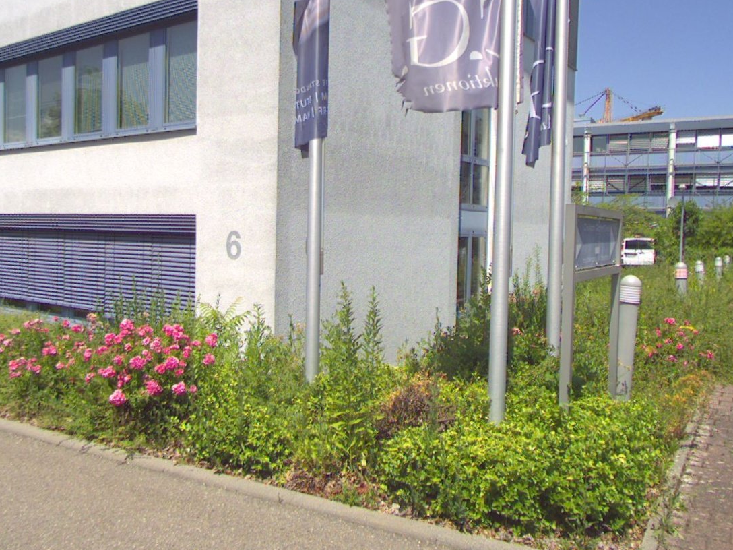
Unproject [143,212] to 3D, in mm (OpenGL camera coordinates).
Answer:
(-3577, 961, -10466)

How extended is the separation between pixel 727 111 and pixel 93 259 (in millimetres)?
51385

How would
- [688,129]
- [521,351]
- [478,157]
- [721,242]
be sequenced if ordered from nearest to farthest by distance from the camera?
[521,351]
[478,157]
[721,242]
[688,129]

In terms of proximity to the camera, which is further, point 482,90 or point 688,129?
point 688,129

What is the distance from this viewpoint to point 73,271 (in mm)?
11726

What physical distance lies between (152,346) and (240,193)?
4.68 m

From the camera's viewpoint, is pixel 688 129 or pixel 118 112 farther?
pixel 688 129

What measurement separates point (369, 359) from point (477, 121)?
650cm

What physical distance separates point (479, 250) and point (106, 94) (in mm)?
8742

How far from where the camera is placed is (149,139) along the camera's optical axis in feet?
33.7

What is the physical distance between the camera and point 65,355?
6.35 meters

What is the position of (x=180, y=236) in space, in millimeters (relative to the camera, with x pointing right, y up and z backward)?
(-2881, 577, -10126)

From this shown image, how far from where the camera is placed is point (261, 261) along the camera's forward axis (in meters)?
9.15

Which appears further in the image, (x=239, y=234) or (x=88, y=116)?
(x=88, y=116)

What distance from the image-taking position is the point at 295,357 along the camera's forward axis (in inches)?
368

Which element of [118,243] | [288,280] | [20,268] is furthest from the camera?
[20,268]

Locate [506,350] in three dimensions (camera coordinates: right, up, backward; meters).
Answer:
(1.22, -0.63, -6.01)

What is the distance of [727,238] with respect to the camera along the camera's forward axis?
40.9 m

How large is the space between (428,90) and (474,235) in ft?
37.4

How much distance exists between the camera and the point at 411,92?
456cm

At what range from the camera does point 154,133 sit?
10224 mm

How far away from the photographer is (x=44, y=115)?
12.3 m

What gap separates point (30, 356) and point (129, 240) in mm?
4684
